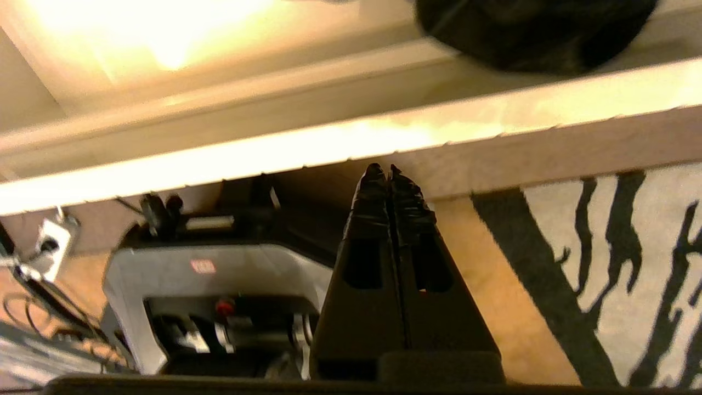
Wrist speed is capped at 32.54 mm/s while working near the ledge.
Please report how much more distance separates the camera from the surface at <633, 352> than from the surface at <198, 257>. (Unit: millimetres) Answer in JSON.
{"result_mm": 308}
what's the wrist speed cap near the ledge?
The wrist speed is capped at 32.54 mm/s.
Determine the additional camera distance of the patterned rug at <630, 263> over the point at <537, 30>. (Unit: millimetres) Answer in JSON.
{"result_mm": 515}
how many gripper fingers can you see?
two fingers
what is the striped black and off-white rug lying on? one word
floor
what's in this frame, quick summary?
A black gripper points toward a pale ledge with a dark object on it, with a grey plastic case, some cables and a black-and-white patterned rug on the floor below.
